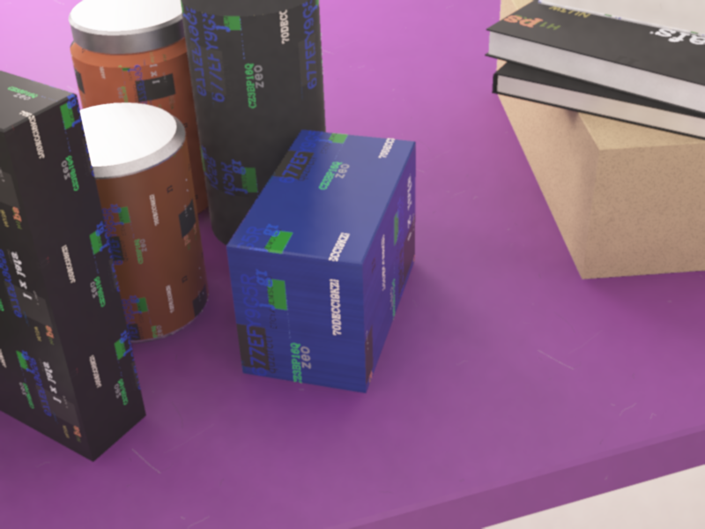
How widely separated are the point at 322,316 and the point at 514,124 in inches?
11.86

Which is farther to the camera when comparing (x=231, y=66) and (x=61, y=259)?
(x=231, y=66)

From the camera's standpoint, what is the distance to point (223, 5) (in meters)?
0.494

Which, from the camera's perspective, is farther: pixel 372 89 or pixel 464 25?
pixel 464 25

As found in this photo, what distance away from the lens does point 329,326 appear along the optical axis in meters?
0.462

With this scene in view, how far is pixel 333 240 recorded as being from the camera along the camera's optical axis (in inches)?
17.70

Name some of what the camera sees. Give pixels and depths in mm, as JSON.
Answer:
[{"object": "box", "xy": [325, 259], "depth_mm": 439}]

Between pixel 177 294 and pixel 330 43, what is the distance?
1.308 ft

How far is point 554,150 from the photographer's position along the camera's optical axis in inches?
23.32

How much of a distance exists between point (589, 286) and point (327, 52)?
1.226 ft

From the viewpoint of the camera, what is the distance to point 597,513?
1.429 m

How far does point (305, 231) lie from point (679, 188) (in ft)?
0.693

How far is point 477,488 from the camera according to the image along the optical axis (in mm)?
432

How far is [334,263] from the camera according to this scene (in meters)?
0.439

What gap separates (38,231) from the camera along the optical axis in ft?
1.237

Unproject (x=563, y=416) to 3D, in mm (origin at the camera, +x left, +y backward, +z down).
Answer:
(-102, -466, 74)

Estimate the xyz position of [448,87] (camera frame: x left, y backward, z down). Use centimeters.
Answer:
(-7.6, -76.3, -14.0)

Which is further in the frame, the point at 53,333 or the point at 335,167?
the point at 335,167
